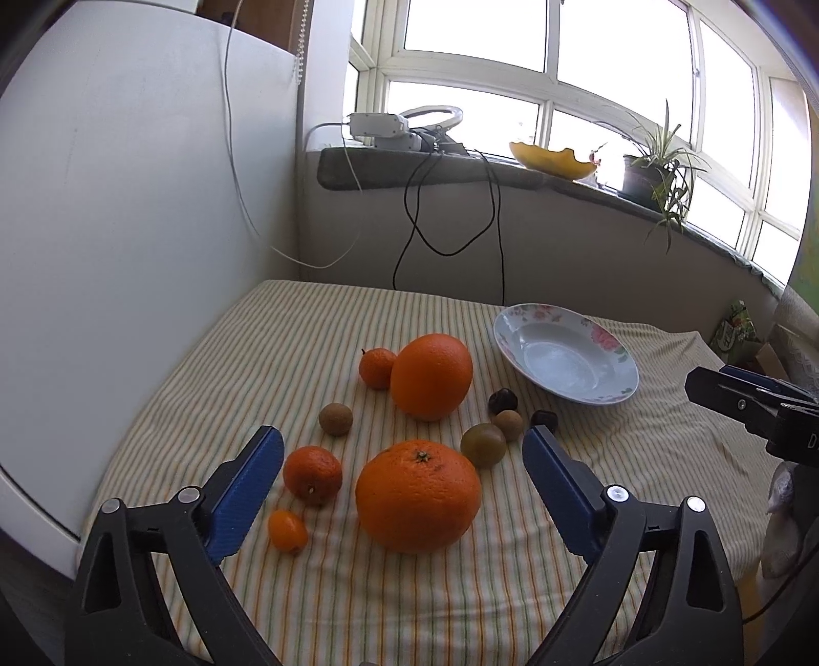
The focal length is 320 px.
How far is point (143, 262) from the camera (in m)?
0.209
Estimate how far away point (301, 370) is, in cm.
28.9
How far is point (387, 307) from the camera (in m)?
0.394
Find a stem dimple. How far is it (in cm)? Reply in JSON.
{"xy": [422, 458], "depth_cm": 16.3}
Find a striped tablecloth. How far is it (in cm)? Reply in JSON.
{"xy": [318, 328], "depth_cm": 34.8}
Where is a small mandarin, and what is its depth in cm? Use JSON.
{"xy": [377, 367], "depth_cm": 26.7}
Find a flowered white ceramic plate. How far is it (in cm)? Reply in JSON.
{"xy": [604, 397], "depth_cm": 25.2}
